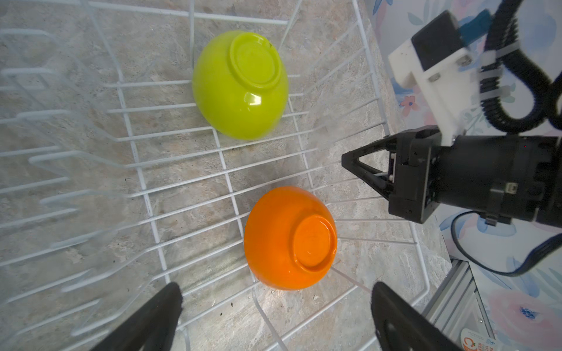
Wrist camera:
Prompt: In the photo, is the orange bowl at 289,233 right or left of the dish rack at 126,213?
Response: Right

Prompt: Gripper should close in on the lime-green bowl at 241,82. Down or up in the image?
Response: Up

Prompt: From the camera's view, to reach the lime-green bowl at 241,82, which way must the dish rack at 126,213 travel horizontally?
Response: Right

